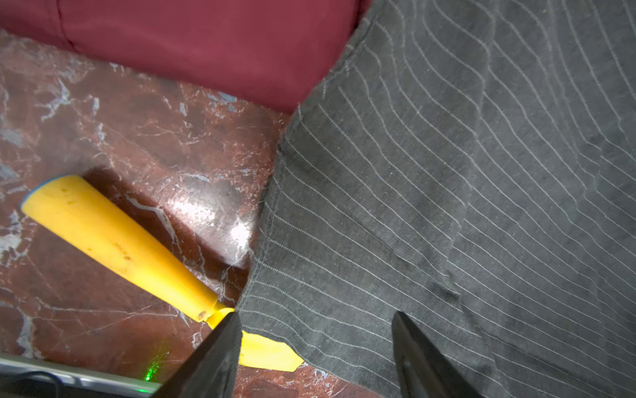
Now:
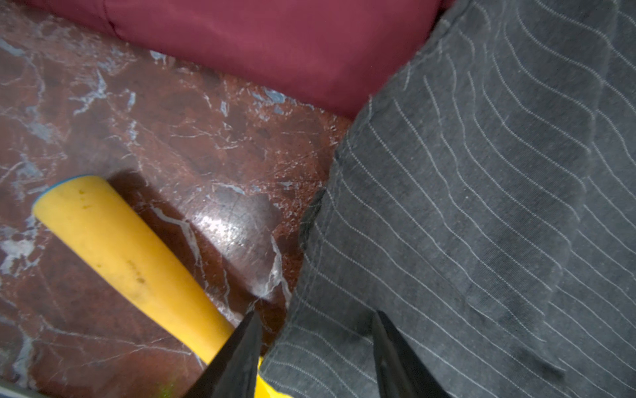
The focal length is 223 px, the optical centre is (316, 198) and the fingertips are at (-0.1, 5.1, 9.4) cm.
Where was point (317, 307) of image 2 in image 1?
[272, 266]
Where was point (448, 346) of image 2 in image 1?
[377, 285]
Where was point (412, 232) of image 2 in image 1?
[347, 204]
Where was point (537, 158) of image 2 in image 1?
[442, 139]
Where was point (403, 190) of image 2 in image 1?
[335, 172]
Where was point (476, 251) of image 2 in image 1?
[401, 215]
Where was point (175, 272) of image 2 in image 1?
[156, 250]
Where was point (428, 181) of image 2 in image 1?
[355, 164]
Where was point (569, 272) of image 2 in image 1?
[472, 225]
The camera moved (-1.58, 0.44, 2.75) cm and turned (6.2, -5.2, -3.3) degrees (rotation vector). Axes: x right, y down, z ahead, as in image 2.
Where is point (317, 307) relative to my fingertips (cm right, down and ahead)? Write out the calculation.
In image 1: (272, 266)
Lens distortion: small
Without the rotation = (272, 266) rotated by (-6.2, 5.2, 3.3) degrees = (287, 290)
Disparity in x = 287 - 317 = -30 px
Pixels from centre = 287 - 316 = -29 px
Depth = (focal length * move right - pixels from centre * move ahead) / disparity = (223 * (-1.58) - (-29) * 2.75) / (-30) = (-352.34 - (-79.75)) / (-30) = -272.59 / (-30) = 9.1 cm
Right of the camera ~ 0.0 cm
Down from the camera ~ 4.2 cm
From the fingertips = (right, down, depth) - fingertips = (0.0, 4.2, 9.1) - (-0.1, 5.1, 9.4) = (0.1, -0.9, -0.3) cm
Would closing now pinch that exact spot? yes
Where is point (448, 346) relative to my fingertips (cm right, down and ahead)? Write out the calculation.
In image 1: (377, 285)
Lens distortion: small
Without the rotation = (377, 285) rotated by (-6.2, 5.2, 3.3) degrees = (397, 322)
Disparity in x = 397 - 448 = -51 px
Pixels from centre = 397 - 316 = 81 px
Depth = (focal length * move right - pixels from centre * move ahead) / disparity = (223 * (-1.58) - 81 * 2.75) / (-51) = (-352.34 - 222.75) / (-51) = -575.09 / (-51) = 11.3 cm
Right of the camera ~ 6.7 cm
Down from the camera ~ 7.0 cm
From the fingertips = (right, down, depth) - fingertips = (6.7, 7.0, 11.3) - (-0.1, 5.1, 9.4) = (6.8, 1.9, 1.9) cm
Would closing now pinch that exact spot? no
